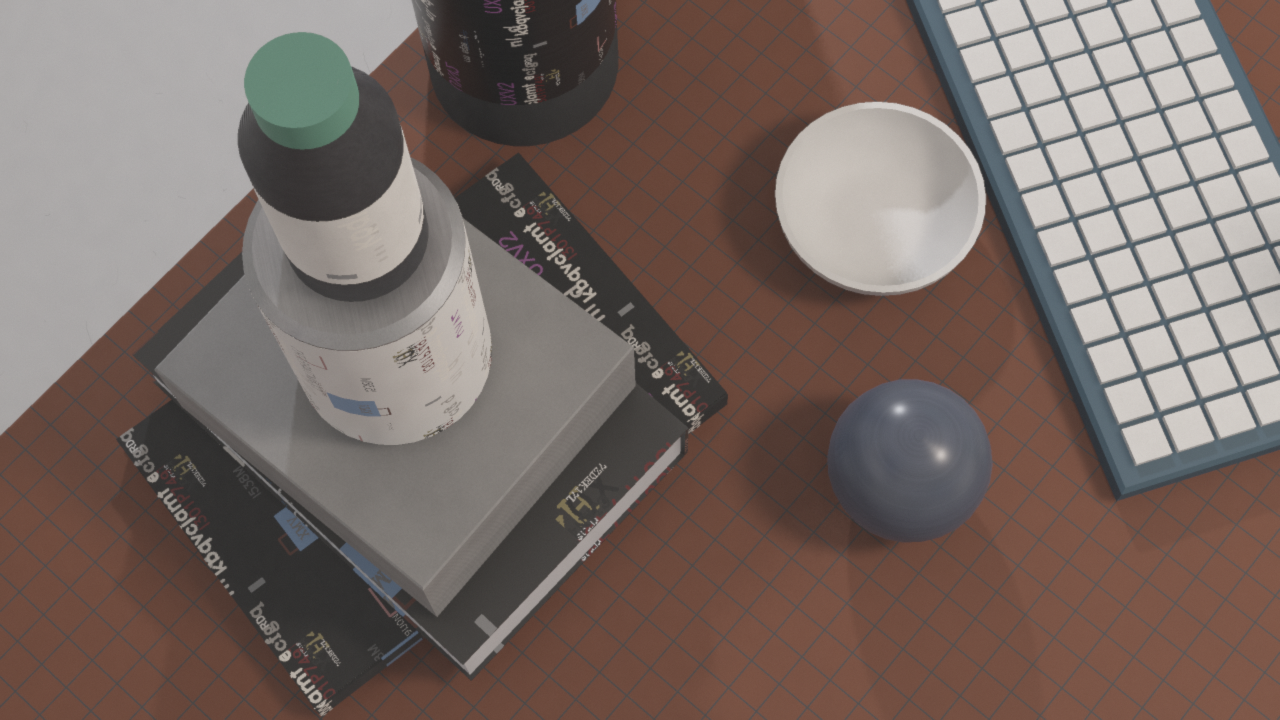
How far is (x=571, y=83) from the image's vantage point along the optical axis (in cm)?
81.6

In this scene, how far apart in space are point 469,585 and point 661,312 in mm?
162

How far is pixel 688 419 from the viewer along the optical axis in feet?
2.608

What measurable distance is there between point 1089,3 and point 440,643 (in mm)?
415

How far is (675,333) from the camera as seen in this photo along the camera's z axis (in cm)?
80.9

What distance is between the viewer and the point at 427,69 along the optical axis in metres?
0.871

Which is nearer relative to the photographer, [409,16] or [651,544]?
[651,544]

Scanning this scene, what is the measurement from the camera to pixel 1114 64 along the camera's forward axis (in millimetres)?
848

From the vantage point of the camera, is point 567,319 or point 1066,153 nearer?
point 567,319

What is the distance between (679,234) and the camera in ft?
2.756

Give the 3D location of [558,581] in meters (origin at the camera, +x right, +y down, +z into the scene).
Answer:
(-0.033, 0.091, 0.770)

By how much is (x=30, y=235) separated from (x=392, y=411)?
36.82 inches

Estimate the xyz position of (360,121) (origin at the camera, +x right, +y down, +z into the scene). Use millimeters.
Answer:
(-79, -68, 533)

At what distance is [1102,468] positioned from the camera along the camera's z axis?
79.8 cm

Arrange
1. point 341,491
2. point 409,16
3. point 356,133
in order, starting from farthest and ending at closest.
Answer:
point 409,16 → point 341,491 → point 356,133

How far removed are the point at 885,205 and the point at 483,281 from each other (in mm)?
206

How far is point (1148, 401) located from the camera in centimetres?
79.2
